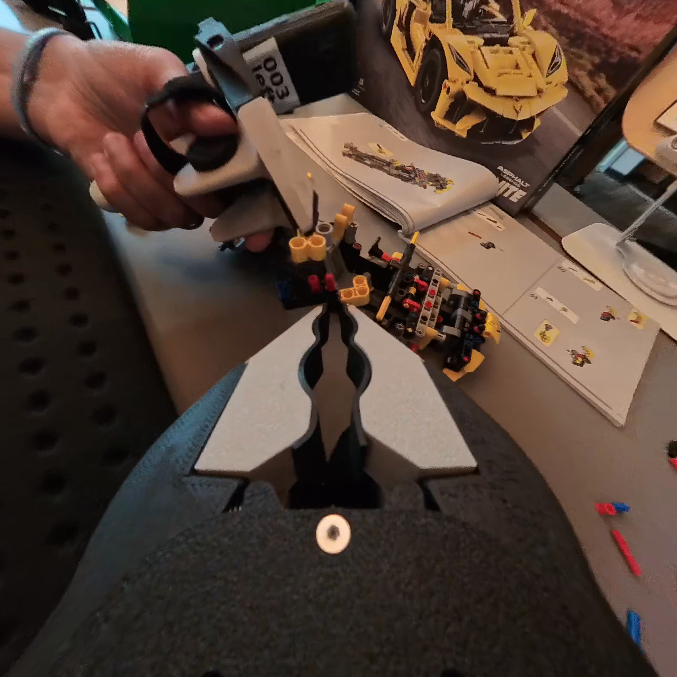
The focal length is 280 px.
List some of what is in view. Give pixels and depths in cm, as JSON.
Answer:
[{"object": "black sub-assembly", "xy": [306, 282], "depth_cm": 14.0}, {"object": "worktop", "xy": [205, 293], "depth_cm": 22.1}]

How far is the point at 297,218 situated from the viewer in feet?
0.40

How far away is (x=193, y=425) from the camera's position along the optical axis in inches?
2.90

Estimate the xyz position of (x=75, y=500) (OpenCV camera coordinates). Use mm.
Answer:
(-115, 71, 125)

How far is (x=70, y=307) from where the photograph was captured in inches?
6.68

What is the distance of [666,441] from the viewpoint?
247mm

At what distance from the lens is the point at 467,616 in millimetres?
41

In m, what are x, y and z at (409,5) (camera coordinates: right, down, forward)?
(0.096, -0.450, 0.383)

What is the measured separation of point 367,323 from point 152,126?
0.458ft

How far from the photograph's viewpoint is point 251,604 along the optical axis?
0.04m

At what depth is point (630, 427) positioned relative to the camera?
9.69 inches

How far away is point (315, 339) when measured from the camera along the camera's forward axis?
0.11 m

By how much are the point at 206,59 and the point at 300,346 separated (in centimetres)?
15.3

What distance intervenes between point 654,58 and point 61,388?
1.823 feet

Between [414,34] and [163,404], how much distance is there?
1.820ft

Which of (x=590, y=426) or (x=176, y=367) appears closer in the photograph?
(x=176, y=367)

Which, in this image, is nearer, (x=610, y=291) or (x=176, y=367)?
(x=176, y=367)
